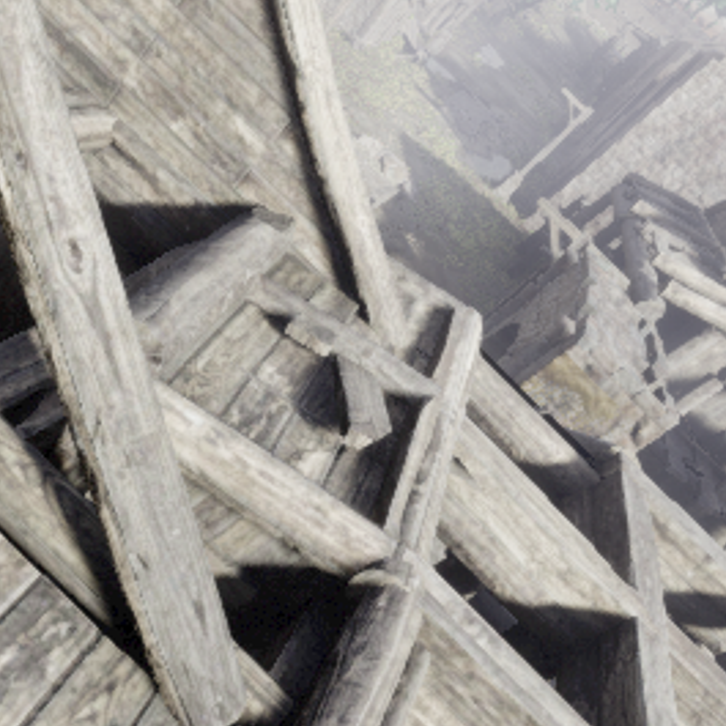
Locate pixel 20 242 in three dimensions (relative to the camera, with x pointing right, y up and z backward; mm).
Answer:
(-1487, 522, -3615)

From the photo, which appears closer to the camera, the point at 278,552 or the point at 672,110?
the point at 278,552

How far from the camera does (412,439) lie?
21.7 feet

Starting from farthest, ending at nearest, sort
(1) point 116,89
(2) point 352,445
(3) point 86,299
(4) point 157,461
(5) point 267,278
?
(1) point 116,89 > (5) point 267,278 > (2) point 352,445 > (4) point 157,461 > (3) point 86,299

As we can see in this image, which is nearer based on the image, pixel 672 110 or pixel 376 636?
pixel 376 636

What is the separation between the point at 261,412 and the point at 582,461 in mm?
5039

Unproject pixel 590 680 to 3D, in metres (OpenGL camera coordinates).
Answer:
(1.74, -2.51, -7.27)

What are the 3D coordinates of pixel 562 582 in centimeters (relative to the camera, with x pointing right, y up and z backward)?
(160, -182, -759)

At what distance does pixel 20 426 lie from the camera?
4737mm

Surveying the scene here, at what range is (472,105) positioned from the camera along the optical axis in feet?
149

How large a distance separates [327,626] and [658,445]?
16901 millimetres

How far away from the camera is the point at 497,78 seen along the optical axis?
54.8 metres

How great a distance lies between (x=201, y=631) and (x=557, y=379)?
1156cm

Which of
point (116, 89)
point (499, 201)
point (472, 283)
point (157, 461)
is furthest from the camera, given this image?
point (499, 201)

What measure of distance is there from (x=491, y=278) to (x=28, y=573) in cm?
2718

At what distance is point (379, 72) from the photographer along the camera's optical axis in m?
39.0

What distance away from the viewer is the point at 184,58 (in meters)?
8.08

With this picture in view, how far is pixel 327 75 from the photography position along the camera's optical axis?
7.85 m

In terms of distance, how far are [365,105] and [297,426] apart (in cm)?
3036

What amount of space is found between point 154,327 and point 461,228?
1091 inches

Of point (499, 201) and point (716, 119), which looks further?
point (499, 201)

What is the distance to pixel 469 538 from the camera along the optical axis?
298 inches

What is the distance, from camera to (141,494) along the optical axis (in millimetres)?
3932
